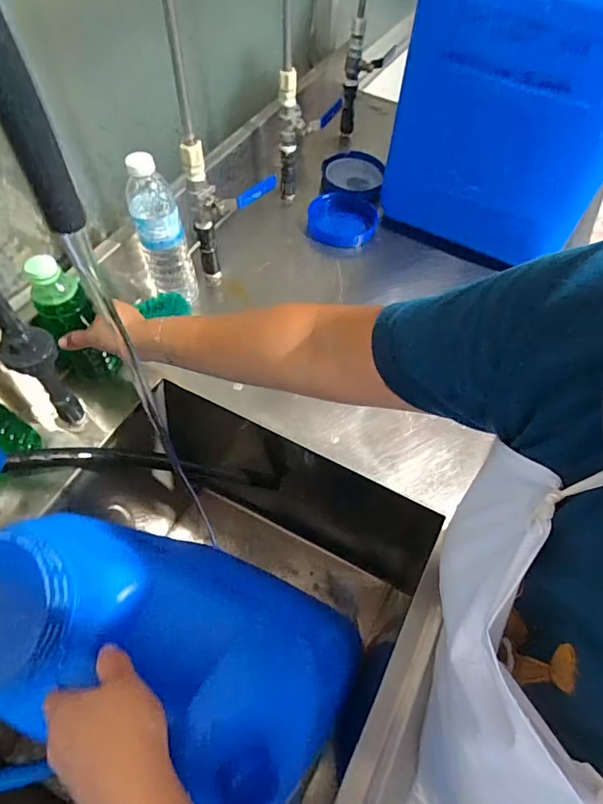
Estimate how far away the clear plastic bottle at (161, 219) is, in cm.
64.6
